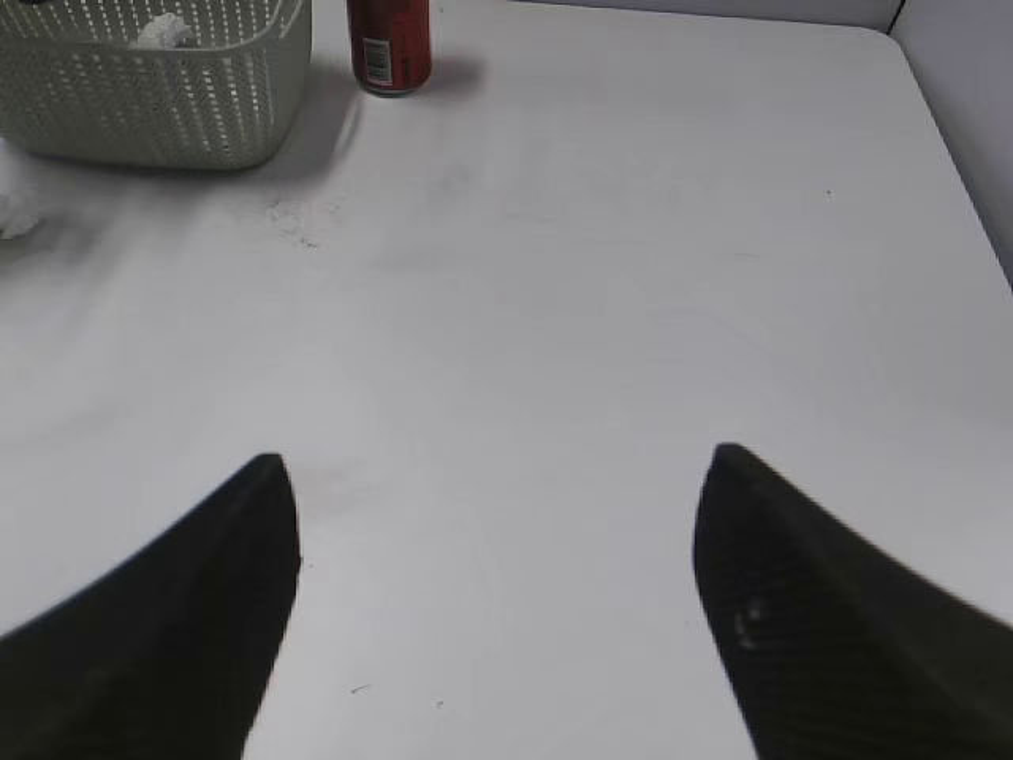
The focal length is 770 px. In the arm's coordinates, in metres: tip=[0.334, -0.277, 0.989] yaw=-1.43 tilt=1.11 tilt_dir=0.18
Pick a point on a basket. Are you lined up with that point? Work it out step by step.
Basket: at (212, 103)
Where the gripper would land if lowered vertically: below the image
Offset right in the image ≈ -0.163 m
Offset up in the image ≈ 0.324 m
Image right, in the arm's axes = (cos(yaw), sin(yaw)) = (cos(-1.43), sin(-1.43)) = (0.140, -0.990)
Image up, in the arm's axes = (-sin(yaw), cos(yaw)) = (0.990, 0.140)
Move = offset right × image right + offset up × image up = -0.163 × (0.140, -0.990) + 0.324 × (0.990, 0.140) = (0.298, 0.207) m
Target = tip + move = (0.334, -0.277) + (0.298, 0.207) = (0.632, -0.070) m
Length of the move = √(0.298² + 0.207²) = 0.363 m
Lined up (within 0.02 m)? 0.363 ≥ 0.02, so no
